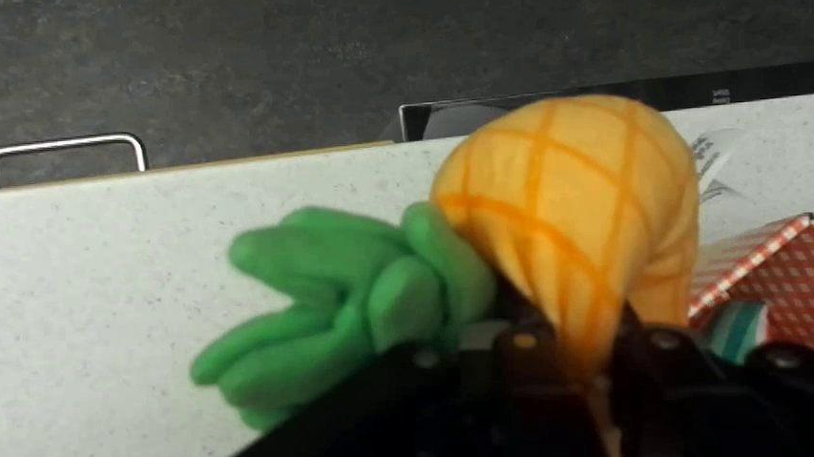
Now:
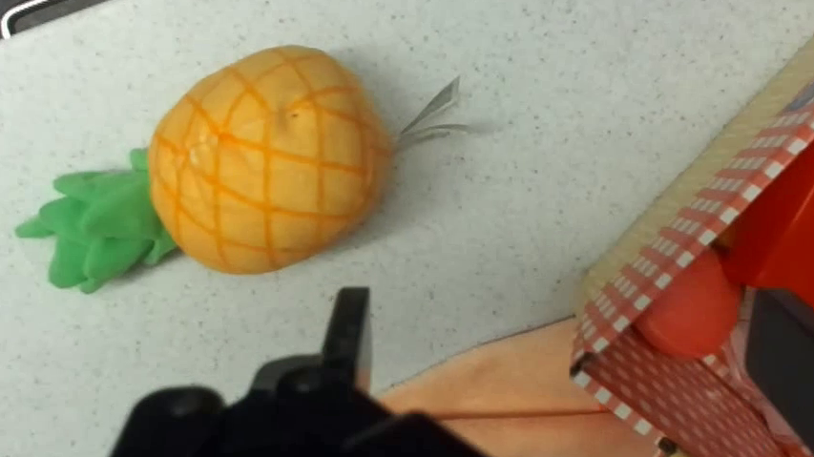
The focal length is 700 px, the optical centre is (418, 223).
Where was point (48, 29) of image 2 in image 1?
[32, 190]
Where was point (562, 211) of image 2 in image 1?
hidden
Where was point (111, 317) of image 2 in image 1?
[12, 435]
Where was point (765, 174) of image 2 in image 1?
hidden
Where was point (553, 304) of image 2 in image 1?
out of view
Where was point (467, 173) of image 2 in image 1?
hidden
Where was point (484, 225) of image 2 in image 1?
hidden
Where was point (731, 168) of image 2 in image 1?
hidden
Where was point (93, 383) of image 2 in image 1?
out of view
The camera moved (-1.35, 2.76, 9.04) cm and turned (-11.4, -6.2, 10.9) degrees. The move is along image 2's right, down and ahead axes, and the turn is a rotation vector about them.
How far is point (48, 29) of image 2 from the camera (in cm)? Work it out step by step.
Match in image 1: (32, 190)
Lens distortion: small
Corrected for the turn = (32, 190) rotated by (11.4, 6.2, -10.9) degrees = (107, 119)
Shift in y = 119 - 29 = 90 px
Pixels from centre = 119 - 223 = -104 px
Depth = (focal length * move down - pixels from centre * move ahead) / shift = (700 * 2.76 - (-104) * 9.04) / 90 = (1932 - (-940.16)) / 90 = 2872.16 / 90 = 31.9 cm
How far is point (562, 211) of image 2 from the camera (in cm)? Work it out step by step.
Match in image 1: hidden, so can't triangulate
Depth by eye: about 34.5 cm
